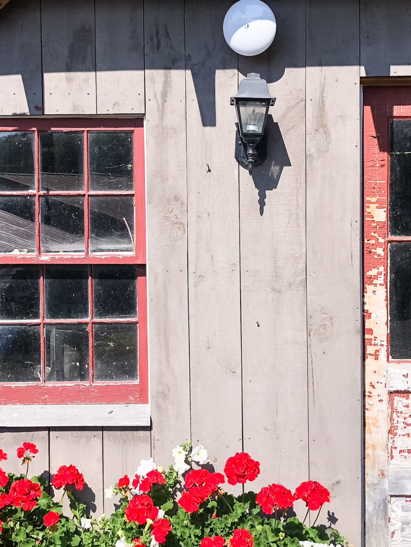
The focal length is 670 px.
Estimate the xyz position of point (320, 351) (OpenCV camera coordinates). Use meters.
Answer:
(0.54, 0.37, 3.14)

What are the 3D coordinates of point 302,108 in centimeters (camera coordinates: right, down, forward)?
(45, -77, 311)

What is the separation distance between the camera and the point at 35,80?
3139mm

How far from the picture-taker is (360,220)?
3.13 m

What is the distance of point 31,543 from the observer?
2870 mm

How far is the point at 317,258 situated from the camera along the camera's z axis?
313 cm

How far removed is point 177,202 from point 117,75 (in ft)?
2.17

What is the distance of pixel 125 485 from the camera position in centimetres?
299

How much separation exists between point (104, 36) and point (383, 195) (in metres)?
1.54

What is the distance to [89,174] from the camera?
325cm

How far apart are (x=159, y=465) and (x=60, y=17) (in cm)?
217

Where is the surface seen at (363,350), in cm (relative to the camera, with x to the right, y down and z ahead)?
(76, 37, 322)

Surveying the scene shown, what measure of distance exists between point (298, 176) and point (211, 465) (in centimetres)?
142

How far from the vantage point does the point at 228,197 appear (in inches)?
123

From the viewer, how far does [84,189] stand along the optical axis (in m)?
3.25

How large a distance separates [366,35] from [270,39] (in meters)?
0.49

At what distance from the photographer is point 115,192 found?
325cm

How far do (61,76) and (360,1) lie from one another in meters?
1.45
